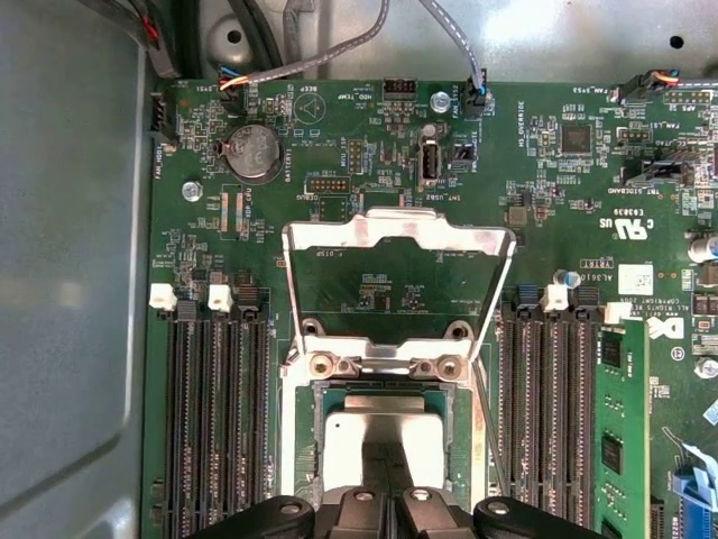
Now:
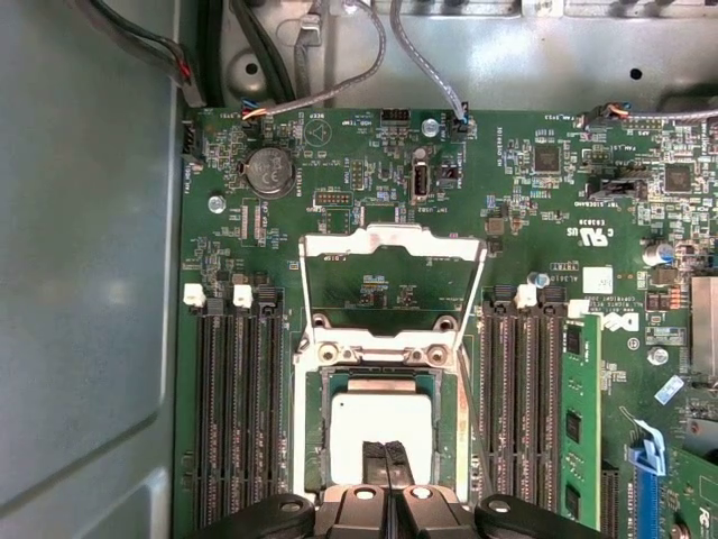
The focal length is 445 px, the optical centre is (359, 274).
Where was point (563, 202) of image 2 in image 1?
[595, 189]
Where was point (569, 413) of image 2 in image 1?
[606, 437]
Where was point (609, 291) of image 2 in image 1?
[649, 292]
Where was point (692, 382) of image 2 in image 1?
out of view
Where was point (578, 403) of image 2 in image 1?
[618, 426]
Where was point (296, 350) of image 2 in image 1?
[284, 362]
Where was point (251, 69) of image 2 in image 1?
[234, 36]
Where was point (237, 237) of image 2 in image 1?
[216, 229]
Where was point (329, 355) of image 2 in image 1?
[322, 367]
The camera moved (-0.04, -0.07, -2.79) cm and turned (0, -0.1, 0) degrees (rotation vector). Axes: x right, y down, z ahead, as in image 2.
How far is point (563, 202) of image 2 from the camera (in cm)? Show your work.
Same point in image 1: (595, 189)
Lens distortion: small
Corrected for the turn = (595, 189) rotated by (0, 0.1, 0) degrees = (596, 189)
Disparity in x = 596 - 563 = 33 px
Pixels from centre = 596 - 359 = 237 px
Depth = (focal length · move right - pixels from centre · move ahead) / disparity = (445 · (-0.04) - 237 · (-2.79)) / 33 = (-17.8 - (-661.23)) / 33 = 643.43 / 33 = 19.5 cm
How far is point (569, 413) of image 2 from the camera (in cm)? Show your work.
Same point in image 1: (606, 437)
Lens distortion: small
Corrected for the turn = (606, 437) rotated by (0, 0.1, 0) degrees = (607, 437)
Disparity in x = 607 - 569 = 38 px
Pixels from centre = 607 - 359 = 248 px
Depth = (focal length · move right - pixels from centre · move ahead) / disparity = (445 · (-0.04) - 248 · (-2.79)) / 38 = (-17.8 - (-691.92)) / 38 = 674.12 / 38 = 17.7 cm
